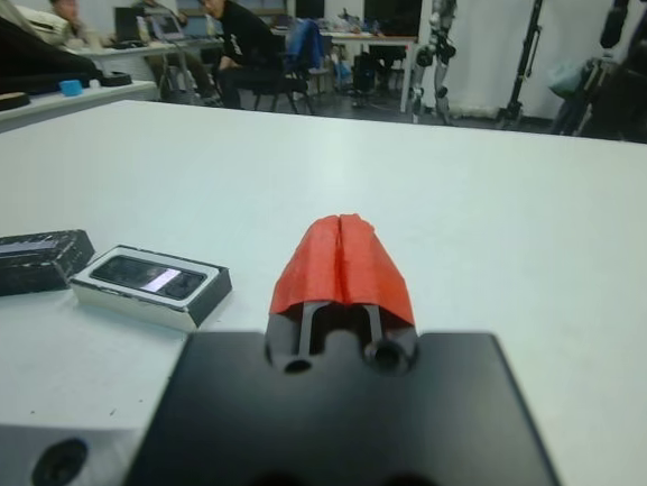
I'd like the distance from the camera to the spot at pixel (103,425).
17.4 cm
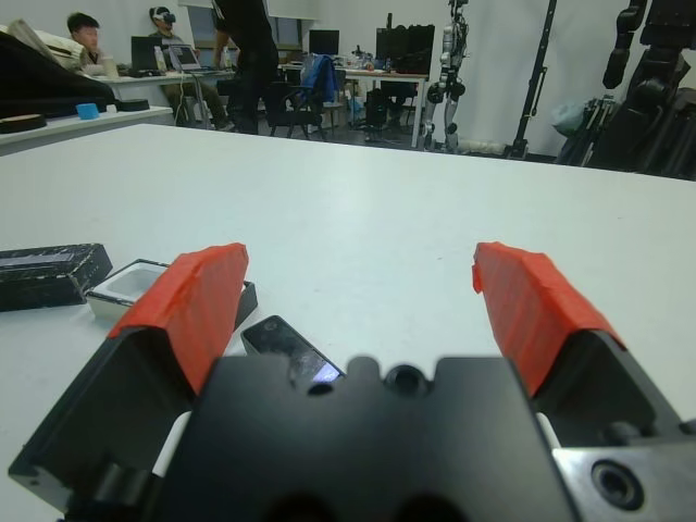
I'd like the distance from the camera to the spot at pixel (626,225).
39.0 cm
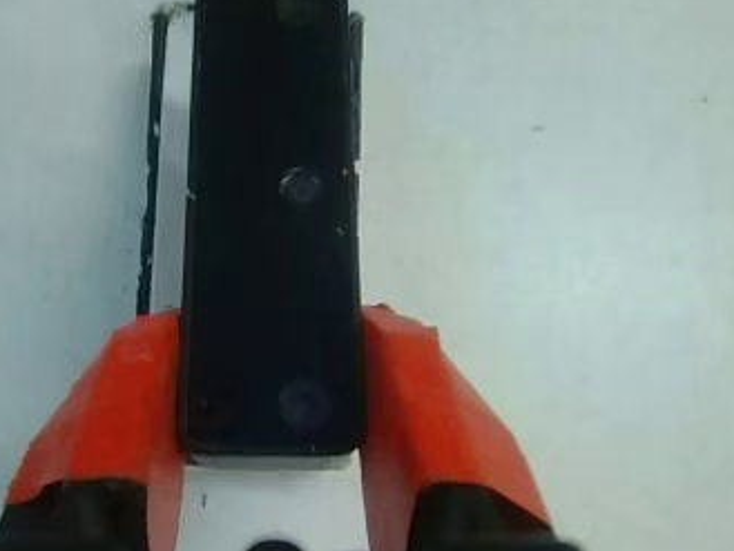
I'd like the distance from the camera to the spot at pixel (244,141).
11.9 cm
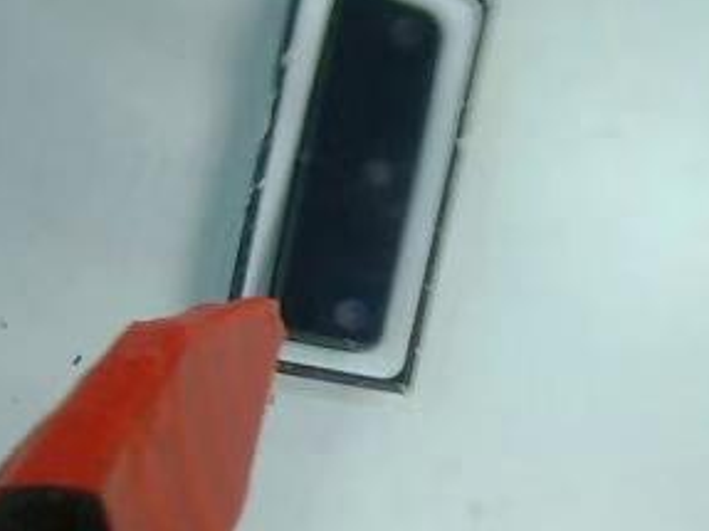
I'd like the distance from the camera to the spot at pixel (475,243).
22.3 cm
